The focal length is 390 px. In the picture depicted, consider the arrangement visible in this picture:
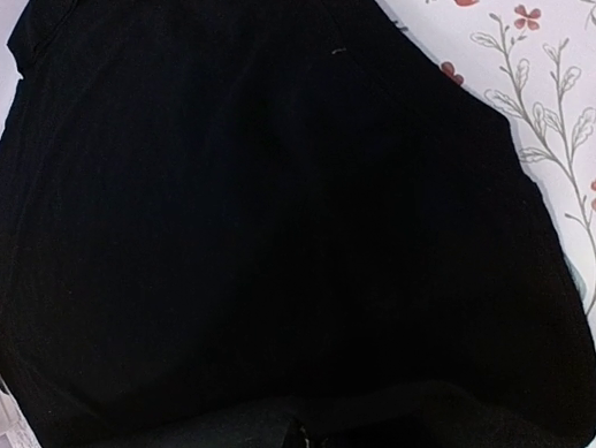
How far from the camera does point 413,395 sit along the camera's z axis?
14.7 cm

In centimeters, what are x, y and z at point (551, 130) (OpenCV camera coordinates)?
(9.7, -3.6, 12.5)

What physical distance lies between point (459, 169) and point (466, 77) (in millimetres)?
38

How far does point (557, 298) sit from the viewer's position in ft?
0.42

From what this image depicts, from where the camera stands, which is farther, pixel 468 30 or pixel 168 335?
pixel 168 335

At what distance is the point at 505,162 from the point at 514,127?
15 mm

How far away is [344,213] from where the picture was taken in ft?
0.55

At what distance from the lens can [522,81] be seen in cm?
12.8

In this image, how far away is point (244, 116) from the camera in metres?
0.19

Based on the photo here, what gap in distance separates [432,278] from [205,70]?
0.15 m

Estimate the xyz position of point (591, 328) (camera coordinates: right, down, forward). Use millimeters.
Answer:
(119, 42, 124)

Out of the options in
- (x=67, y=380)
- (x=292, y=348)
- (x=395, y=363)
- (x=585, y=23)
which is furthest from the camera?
(x=67, y=380)

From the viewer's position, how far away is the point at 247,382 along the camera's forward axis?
0.677ft

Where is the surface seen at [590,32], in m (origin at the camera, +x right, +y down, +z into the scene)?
(0.114, -0.075, 0.111)

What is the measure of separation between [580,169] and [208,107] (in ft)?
0.58

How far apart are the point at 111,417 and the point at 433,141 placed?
0.34 meters

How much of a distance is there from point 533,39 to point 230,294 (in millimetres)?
186

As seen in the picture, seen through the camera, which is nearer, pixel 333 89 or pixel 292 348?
pixel 333 89

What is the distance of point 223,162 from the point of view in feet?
0.64

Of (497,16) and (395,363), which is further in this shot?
(395,363)

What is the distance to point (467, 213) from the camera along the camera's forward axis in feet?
0.47

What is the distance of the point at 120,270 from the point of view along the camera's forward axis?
25.4 cm

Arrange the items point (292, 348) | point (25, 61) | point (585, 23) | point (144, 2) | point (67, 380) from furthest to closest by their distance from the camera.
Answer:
point (67, 380)
point (25, 61)
point (144, 2)
point (292, 348)
point (585, 23)
